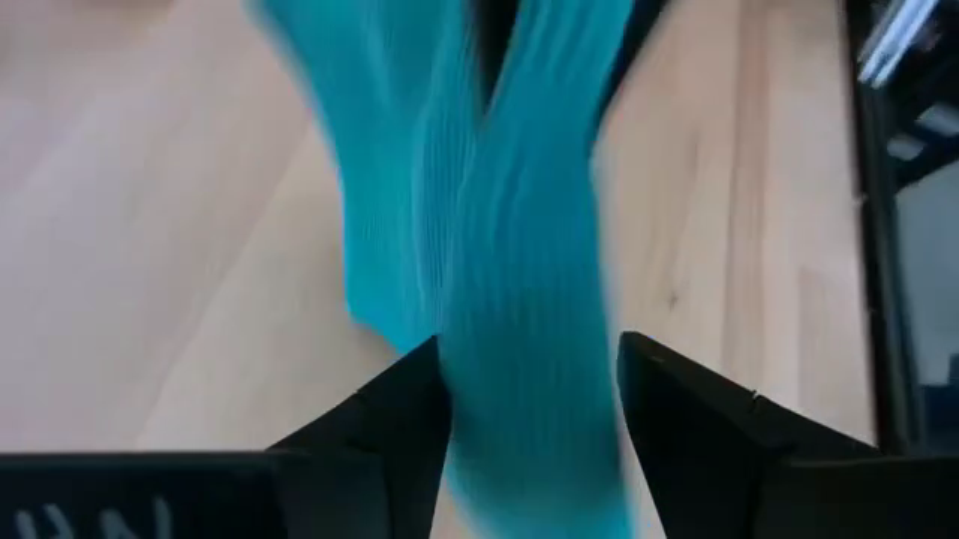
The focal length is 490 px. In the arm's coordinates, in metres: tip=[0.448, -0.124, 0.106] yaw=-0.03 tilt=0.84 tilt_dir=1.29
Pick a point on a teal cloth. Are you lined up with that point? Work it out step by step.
Teal cloth: pixel (471, 226)
Going straight down, the gripper lands at: (528, 359)
Offset right in the image ≈ -0.022 m
Offset up in the image ≈ 0.010 m
Image right, in the arm's axes = (cos(yaw), sin(yaw)) = (cos(-0.03), sin(-0.03)) = (1.000, -0.030)
Image up, in the arm's axes = (-sin(yaw), cos(yaw)) = (0.030, 1.000)
Move = offset right · image right + offset up · image up = -0.022 · (1.000, -0.030) + 0.010 · (0.030, 1.000) = (-0.022, 0.011) m
Goal = tip + move = (0.448, -0.124) + (-0.022, 0.011) = (0.426, -0.113) m
Length of the move = √((-0.022)² + 0.011²) = 0.025 m
Lined up (within 0.02 m)? 0.025 ≥ 0.02, so no
